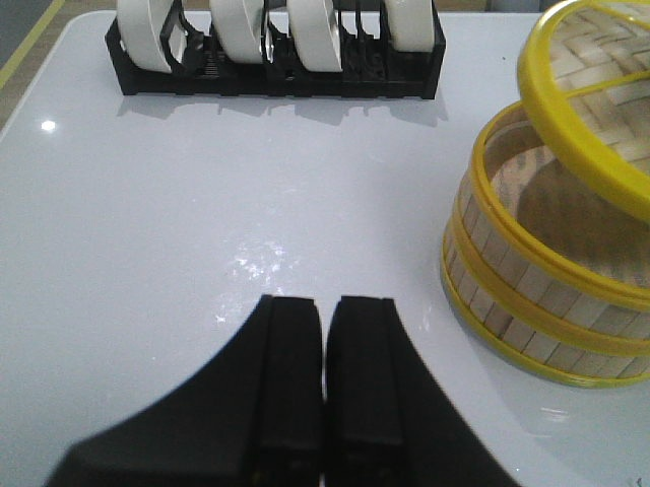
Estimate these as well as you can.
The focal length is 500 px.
Q: So how far away from us is point (326, 294) in this picture? (in centimeters)
A: Roughly 45.1 centimetres.
Q: How far from the camera would you say point (365, 48) is? (in centimeters)
A: Roughly 68.0 centimetres.
Q: What is the depth value of point (156, 338)? (in centimeters)
A: Roughly 41.7 centimetres.
Q: Which of point (64, 268) or point (211, 464) is the shorter distance from the camera?
A: Point (211, 464).
Q: Tell me whether point (397, 264) is closer to the camera than point (366, 311). (Y/N)
A: N.
